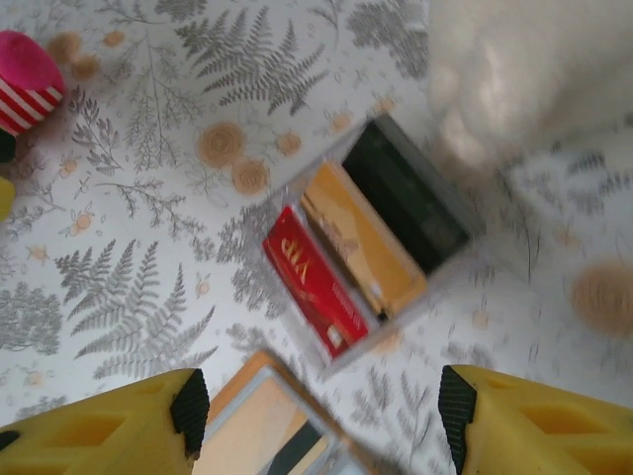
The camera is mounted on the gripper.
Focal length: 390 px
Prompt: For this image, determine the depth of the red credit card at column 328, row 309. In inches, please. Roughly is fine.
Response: about 9 inches

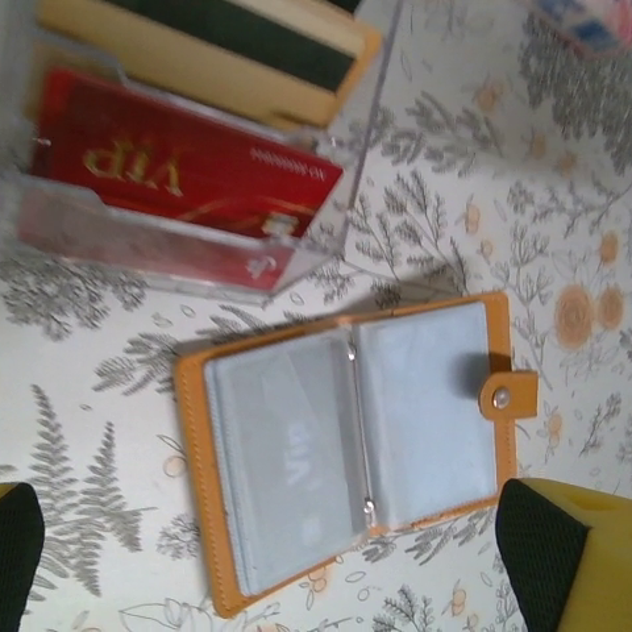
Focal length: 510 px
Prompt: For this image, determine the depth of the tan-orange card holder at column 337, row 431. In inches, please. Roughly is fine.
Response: about 8 inches

